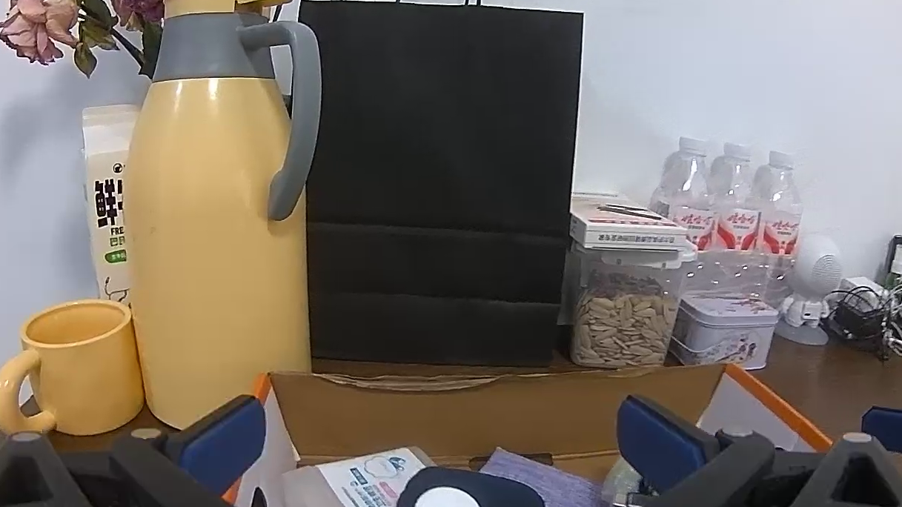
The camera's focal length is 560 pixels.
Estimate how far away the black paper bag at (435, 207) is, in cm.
50.8
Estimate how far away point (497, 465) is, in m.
0.321
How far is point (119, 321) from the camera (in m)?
0.386
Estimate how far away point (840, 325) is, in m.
0.595
